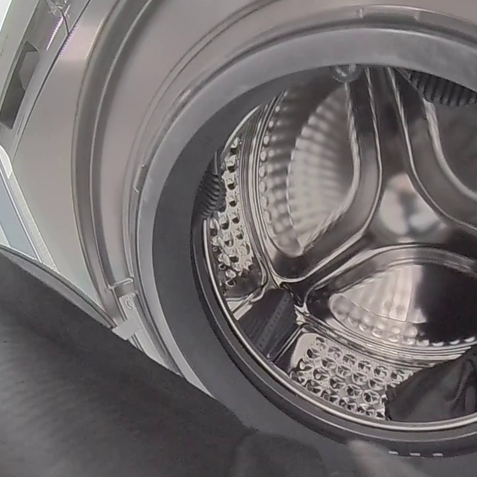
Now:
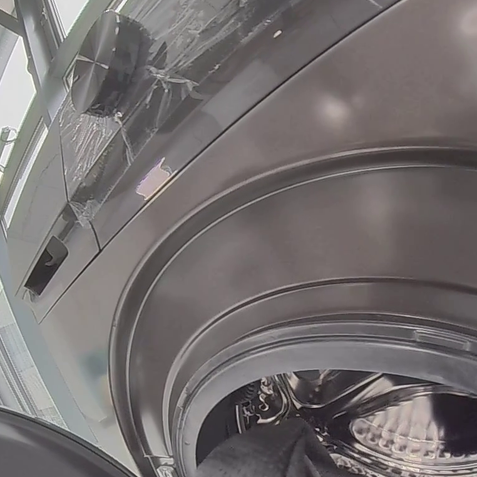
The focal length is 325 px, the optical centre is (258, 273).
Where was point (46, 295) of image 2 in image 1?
[17, 125]
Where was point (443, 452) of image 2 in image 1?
[421, 338]
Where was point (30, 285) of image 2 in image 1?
[1, 118]
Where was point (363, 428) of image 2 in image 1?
[343, 309]
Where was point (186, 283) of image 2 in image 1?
[146, 38]
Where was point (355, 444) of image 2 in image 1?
[332, 322]
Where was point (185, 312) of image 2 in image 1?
[144, 73]
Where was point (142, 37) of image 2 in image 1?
out of view
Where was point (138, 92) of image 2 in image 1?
out of view
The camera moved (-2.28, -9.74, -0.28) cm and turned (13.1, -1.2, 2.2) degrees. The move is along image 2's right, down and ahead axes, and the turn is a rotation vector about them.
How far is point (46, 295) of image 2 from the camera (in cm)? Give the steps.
Same point in image 1: (17, 125)
Lens distortion: too large to triangulate
Depth by eye ≈ 28.5 cm
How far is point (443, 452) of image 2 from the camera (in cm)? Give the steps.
Same point in image 1: (421, 338)
Lens distortion: too large to triangulate
Depth by eye ≈ 42.8 cm
